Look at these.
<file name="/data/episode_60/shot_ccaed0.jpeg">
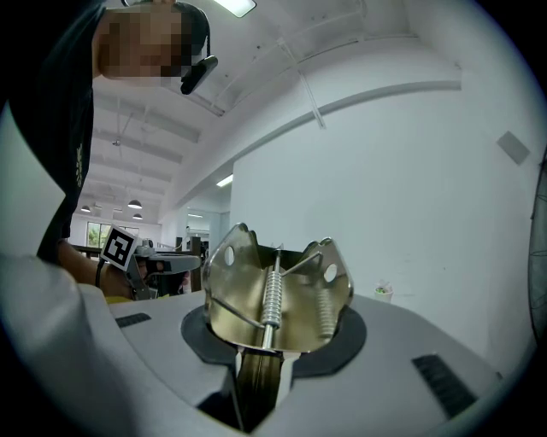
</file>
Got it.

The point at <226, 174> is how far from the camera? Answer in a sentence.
The depth is 1731 mm.
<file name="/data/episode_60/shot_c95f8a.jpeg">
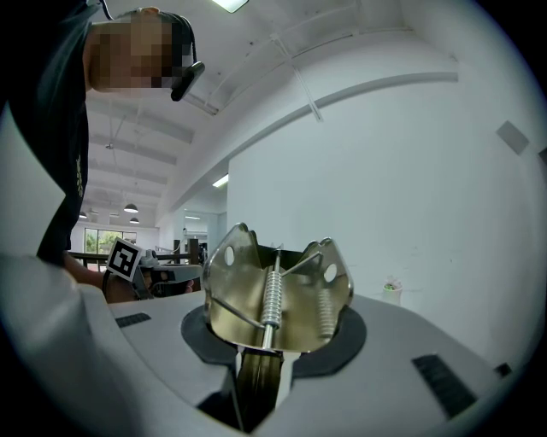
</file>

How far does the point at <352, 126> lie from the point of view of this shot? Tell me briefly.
Looks like 625 mm.
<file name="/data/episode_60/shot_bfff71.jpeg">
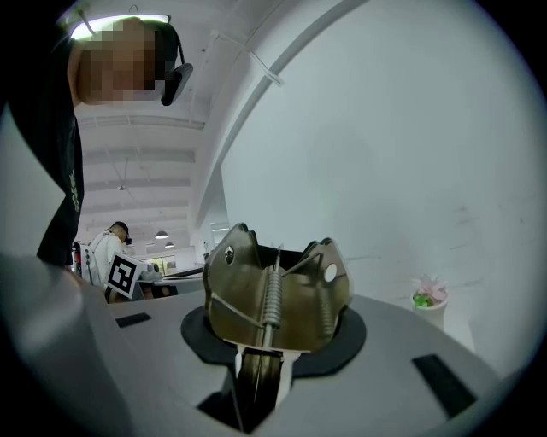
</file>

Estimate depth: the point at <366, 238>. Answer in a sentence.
I'd estimate 350 mm.
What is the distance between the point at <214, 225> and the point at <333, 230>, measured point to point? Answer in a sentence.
The distance is about 5037 mm.
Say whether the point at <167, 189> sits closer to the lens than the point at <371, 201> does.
No
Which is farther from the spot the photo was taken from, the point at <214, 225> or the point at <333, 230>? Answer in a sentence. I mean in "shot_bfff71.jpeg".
The point at <214, 225>, it's more distant.
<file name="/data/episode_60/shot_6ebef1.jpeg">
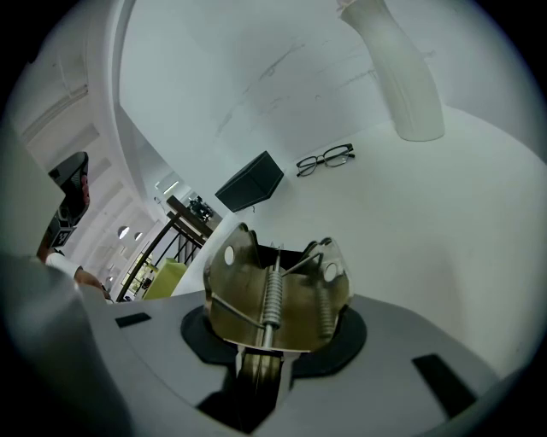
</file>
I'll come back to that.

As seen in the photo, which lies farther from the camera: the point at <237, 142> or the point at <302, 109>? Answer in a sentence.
It would be the point at <237, 142>.
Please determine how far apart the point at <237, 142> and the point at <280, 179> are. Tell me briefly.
Approximately 283 mm.
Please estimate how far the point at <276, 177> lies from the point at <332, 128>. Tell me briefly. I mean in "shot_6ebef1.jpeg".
Approximately 220 mm.
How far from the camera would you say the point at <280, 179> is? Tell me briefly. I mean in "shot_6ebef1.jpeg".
Estimated at 379 mm.
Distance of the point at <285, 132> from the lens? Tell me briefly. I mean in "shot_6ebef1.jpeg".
378 mm, roughly.
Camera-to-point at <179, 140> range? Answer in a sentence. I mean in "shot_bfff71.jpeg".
Its depth is about 2186 mm.
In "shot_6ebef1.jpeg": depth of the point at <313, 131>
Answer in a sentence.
The camera is 341 mm from the point at <313, 131>.
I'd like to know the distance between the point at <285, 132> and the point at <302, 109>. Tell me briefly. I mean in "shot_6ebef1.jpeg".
About 91 mm, straight-line.
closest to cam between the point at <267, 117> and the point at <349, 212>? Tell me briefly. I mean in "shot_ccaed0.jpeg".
the point at <349, 212>
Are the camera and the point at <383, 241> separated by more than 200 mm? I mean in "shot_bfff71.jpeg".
Yes
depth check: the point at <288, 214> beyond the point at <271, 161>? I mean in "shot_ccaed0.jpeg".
No
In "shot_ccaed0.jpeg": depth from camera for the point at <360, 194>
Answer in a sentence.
The point at <360, 194> sits about 621 mm away.
